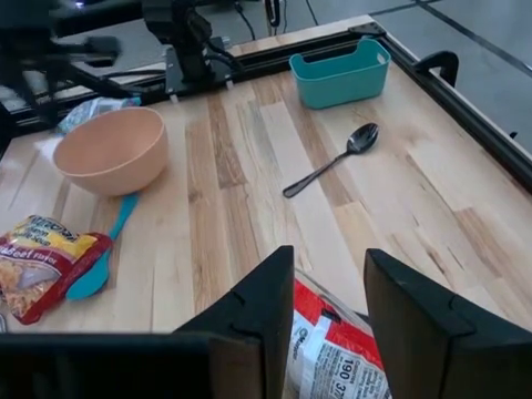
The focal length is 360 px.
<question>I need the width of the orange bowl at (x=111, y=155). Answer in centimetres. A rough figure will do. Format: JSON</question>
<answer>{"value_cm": 15}</answer>
